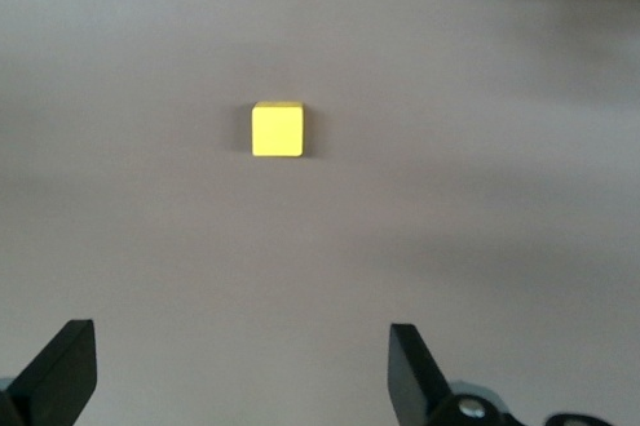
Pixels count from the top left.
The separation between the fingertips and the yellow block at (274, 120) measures 13.7 inches.
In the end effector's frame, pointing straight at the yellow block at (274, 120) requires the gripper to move up.
